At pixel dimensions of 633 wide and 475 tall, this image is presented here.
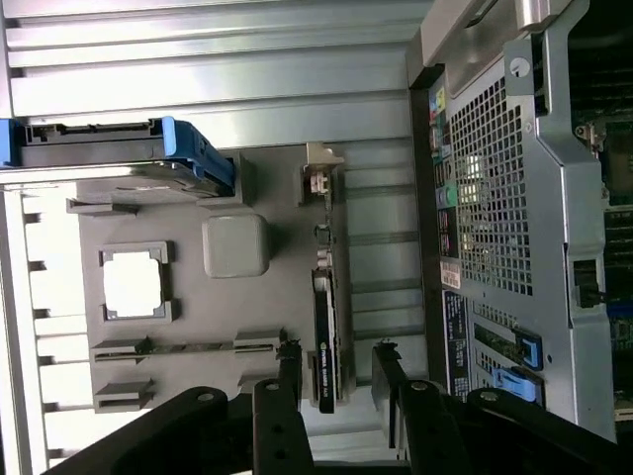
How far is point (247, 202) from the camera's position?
29.6 centimetres

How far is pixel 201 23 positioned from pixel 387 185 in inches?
8.07

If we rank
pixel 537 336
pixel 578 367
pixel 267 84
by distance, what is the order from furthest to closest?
pixel 267 84 > pixel 537 336 > pixel 578 367

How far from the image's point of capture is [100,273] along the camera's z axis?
319 mm

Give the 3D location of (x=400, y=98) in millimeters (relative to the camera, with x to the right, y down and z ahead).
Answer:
(70, -119, 321)

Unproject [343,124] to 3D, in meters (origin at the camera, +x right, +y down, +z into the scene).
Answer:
(0.023, -0.098, 0.322)

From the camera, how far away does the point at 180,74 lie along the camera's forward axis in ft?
1.056

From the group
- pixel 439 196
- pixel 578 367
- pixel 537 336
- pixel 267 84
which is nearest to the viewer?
pixel 578 367

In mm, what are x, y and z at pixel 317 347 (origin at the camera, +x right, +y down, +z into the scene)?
(2, 68, 250)

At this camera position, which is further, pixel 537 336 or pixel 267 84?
pixel 267 84

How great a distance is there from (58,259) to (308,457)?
0.332 meters

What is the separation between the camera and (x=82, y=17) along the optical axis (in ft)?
1.053

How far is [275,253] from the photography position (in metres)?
0.322

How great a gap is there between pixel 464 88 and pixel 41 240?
13.76 inches

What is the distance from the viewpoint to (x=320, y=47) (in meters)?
0.321

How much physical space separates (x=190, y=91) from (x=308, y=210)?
5.48 inches

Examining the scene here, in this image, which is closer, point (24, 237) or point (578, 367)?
point (578, 367)

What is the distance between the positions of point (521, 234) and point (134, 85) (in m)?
0.312

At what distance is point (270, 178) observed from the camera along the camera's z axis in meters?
0.320

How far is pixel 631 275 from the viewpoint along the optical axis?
0.311m

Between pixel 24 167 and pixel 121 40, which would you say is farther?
pixel 121 40

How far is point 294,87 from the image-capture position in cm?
32.2

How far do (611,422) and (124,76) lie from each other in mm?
390
